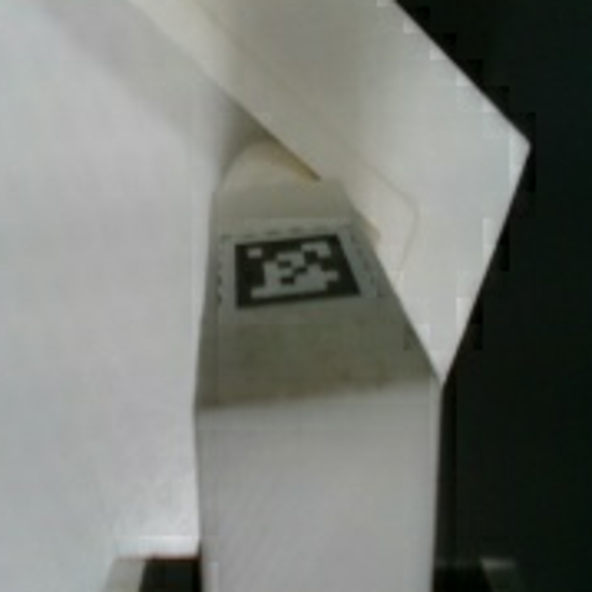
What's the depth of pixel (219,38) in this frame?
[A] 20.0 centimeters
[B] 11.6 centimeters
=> [B] 11.6 centimeters
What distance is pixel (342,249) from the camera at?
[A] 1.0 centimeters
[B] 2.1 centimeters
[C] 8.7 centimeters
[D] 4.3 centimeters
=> [C] 8.7 centimeters
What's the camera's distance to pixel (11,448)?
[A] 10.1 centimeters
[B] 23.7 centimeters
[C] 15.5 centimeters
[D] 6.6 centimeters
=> [C] 15.5 centimeters
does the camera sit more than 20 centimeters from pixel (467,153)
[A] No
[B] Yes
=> [A] No
